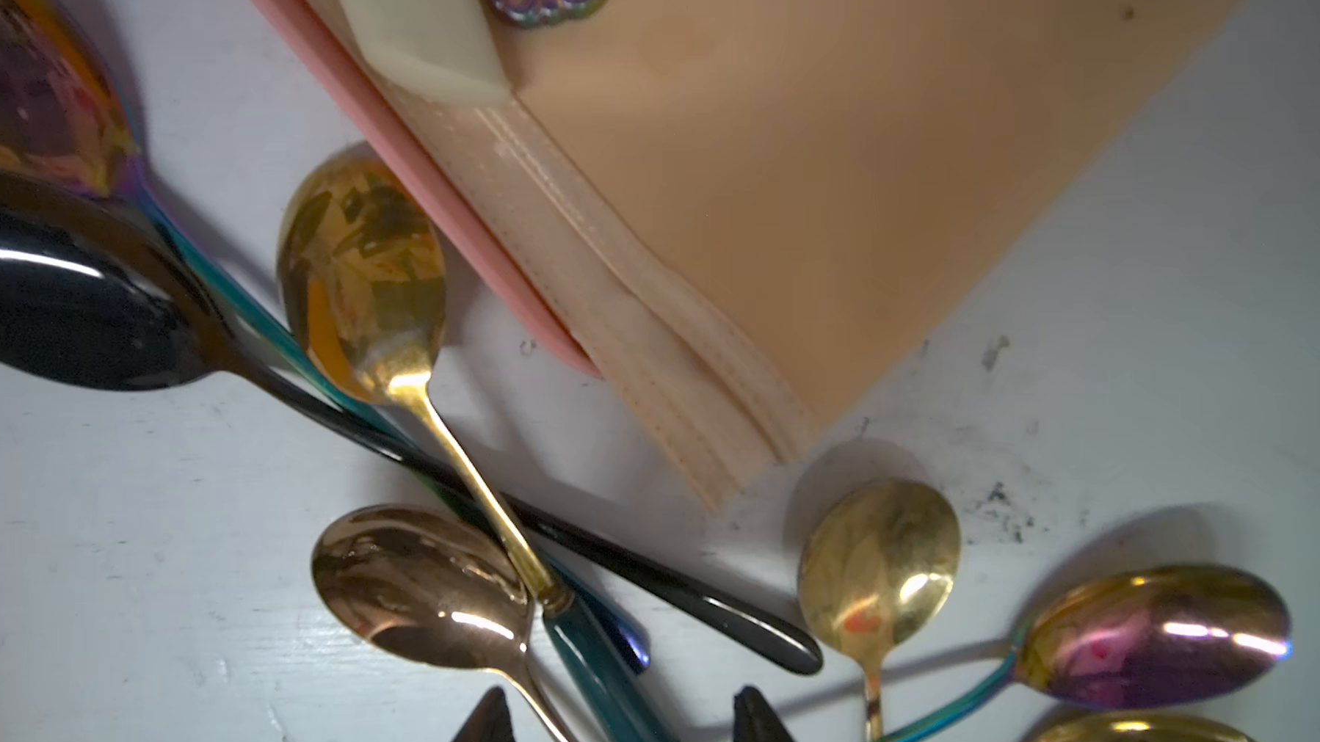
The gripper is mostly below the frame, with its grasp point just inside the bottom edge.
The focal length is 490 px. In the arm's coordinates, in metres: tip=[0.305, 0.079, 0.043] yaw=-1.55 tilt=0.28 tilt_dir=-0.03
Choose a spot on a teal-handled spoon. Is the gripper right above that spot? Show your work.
Teal-handled spoon: pixel (590, 658)
Spot straight below the gripper: (613, 641)
Error right in the image ≈ -0.006 m
Error up in the image ≈ -0.003 m
Image right, in the arm's axes = (cos(yaw), sin(yaw)) = (cos(-1.55), sin(-1.55)) = (0.021, -1.000)
Image up, in the arm's axes = (-sin(yaw), cos(yaw)) = (1.000, 0.021)
Move = error right × image right + error up × image up = -0.006 × (0.021, -1.000) + (-0.003) × (1.000, 0.021) = (-0.003, 0.006) m
Target = tip + move = (0.305, 0.079) + (-0.003, 0.006) = (0.302, 0.085) m
Distance to move = √((-0.003)² + 0.006²) = 0.007 m
Lined up (within 0.02 m)? 0.007 < 0.02, so yes
